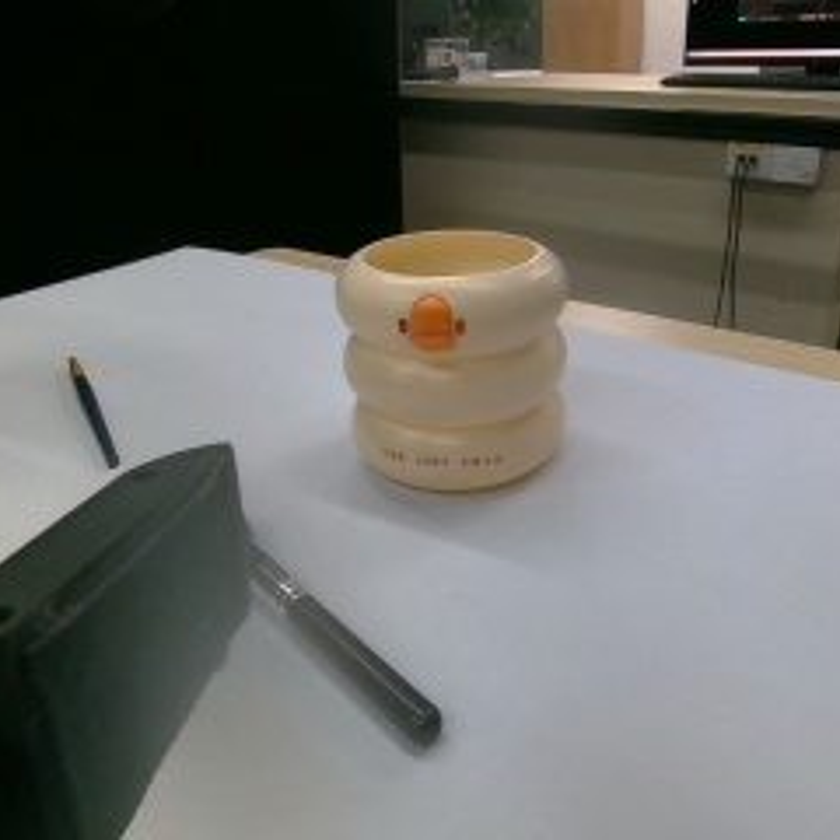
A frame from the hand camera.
Input: gripper aperture needed for the cup in cm?
Output: 9.7 cm, roughly.
Input: What's the distance from my viewpoint to the cup in cm?
Output: That's 30.6 cm.
